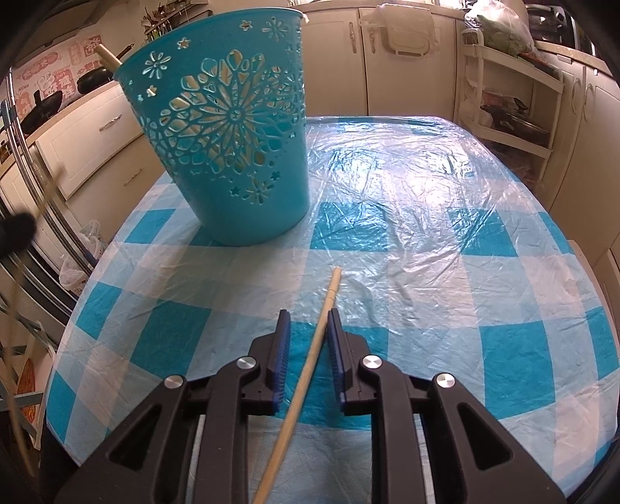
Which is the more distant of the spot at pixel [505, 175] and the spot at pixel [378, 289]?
The spot at pixel [505, 175].
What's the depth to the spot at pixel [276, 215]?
Approximately 16.9 centimeters.
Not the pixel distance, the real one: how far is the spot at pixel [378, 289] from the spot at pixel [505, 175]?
Approximately 23.3 centimeters.
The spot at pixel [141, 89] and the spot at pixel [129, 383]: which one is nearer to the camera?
The spot at pixel [141, 89].
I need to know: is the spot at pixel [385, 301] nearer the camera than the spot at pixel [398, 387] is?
No.
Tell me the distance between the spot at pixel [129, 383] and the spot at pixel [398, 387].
Approximately 16.6 centimeters.
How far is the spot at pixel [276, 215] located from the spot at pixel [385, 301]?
Approximately 9.6 centimeters.
